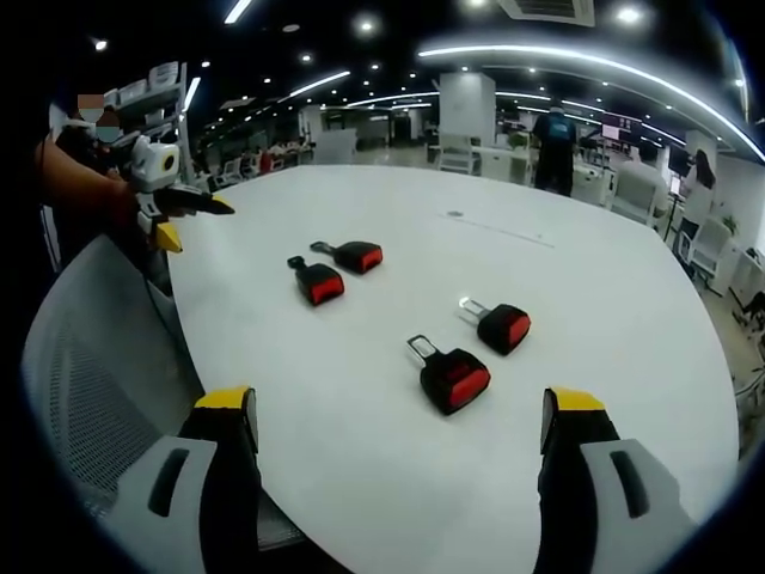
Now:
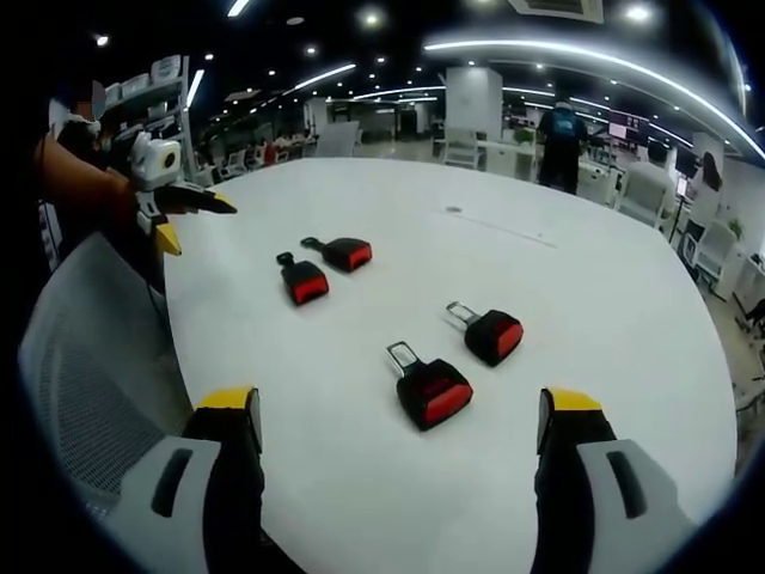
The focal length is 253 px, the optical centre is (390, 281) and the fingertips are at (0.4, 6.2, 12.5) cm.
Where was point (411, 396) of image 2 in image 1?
[434, 383]
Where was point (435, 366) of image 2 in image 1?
[455, 355]
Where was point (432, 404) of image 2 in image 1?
[456, 388]
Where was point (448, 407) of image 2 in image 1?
[471, 390]
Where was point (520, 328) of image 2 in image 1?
[528, 319]
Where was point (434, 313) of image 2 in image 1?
[447, 310]
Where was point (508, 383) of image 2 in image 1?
[519, 369]
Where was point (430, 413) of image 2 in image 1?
[455, 396]
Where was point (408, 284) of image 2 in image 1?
[419, 283]
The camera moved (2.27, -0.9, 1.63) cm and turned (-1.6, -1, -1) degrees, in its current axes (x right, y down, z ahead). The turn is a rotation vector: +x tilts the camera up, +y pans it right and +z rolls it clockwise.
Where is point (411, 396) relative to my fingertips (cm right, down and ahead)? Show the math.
Match in image 1: (434, 383)
Lens distortion: too large to triangulate
Estimated depth ≈ 17.4 cm
Right of the camera ≈ 1.5 cm
Down from the camera ≈ 8.6 cm
From the fingertips = (right, down, depth) - fingertips = (1.5, 8.6, 17.4) - (0.4, 6.2, 12.5) = (1.1, 2.4, 4.9) cm
Between the fingers? no
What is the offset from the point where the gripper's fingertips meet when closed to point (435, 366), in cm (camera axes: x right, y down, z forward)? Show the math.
Match in image 1: (455, 355)
Lens distortion: small
Corrected for the turn = (455, 355) rotated by (1.6, 1, 1) degrees = (458, 349)
Disparity in x = 458 - 435 = 23 px
Pixels from centre = 458 - 390 = 68 px
Depth = (focal length × move right - pixels from centre × move ahead) / disparity = (253 × 2.27 - 68 × 1.63) / 23 = (574.31 - 110.84) / 23 = 463.47 / 23 = 20.2 cm
Right of the camera ≈ 3.8 cm
Down from the camera ≈ 7.1 cm
From the fingertips = (right, down, depth) - fingertips = (3.8, 7.1, 20.2) - (0.4, 6.2, 12.5) = (3.4, 0.9, 7.7) cm
Between the fingers? no
